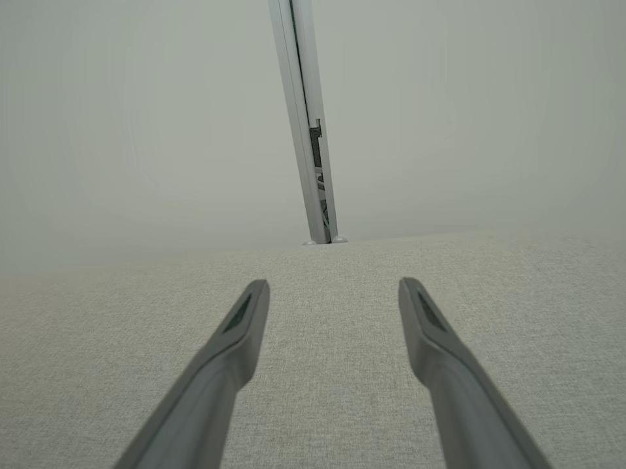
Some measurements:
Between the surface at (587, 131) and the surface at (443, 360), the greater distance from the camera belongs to the surface at (587, 131).
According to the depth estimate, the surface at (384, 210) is 73 cm from the camera.
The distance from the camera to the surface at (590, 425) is 17 cm.
